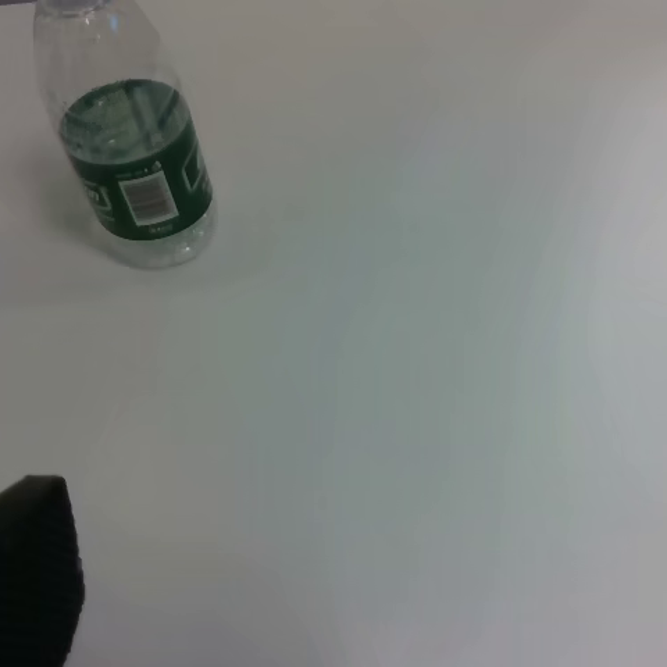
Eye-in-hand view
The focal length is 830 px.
How far do the fingertips need to slide left or right to match up with the bottle @ [135, 160]? Answer: 11.8 centimetres to the left
What is the projected distance from the fingertips to the bottle @ [135, 160] along the approach direction? Answer: 27.9 centimetres
vertical offset, wrist-cam image, gripper line to the bottle @ [135, 160] Answer: 0.4 centimetres up
